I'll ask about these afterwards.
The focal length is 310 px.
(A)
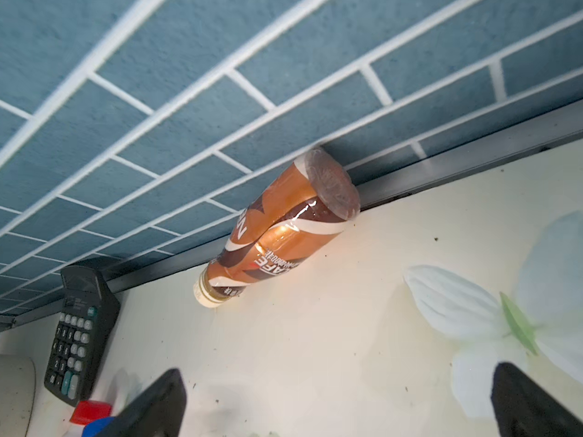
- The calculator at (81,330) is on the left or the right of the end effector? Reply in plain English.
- Measured against the claw, the calculator at (81,330) lies left.
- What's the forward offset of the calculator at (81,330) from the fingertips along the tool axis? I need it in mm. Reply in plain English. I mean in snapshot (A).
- In the gripper's forward direction, the gap from the tips to the calculator at (81,330) measures 219 millimeters.
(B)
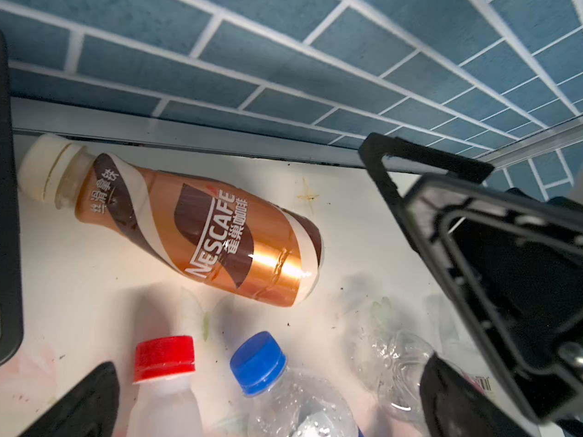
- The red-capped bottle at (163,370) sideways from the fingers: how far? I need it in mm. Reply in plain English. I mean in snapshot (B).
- Centering the tool tip on the red-capped bottle at (163,370) calls for a sideways translation of 50 millimeters left.
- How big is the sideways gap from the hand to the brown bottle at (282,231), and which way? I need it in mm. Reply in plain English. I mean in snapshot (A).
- With respect to the gripper tips, the lateral displacement of the brown bottle at (282,231) is 33 millimeters left.
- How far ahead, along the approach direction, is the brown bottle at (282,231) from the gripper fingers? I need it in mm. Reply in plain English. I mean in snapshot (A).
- The along-axis distance from the fingertips to the brown bottle at (282,231) works out to 119 millimeters.
